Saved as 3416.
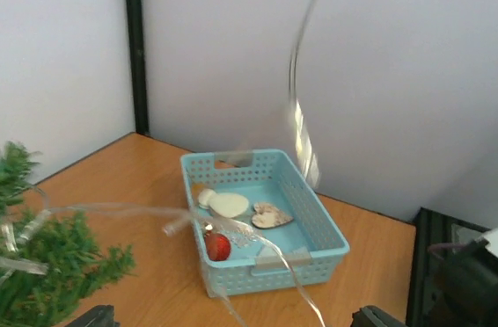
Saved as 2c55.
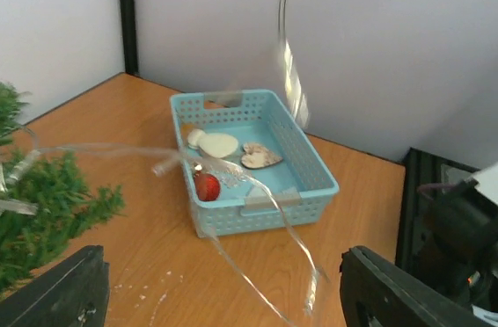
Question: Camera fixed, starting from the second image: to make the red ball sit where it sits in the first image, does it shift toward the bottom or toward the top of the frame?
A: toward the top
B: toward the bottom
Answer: B

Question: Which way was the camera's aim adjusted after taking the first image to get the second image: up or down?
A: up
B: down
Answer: B

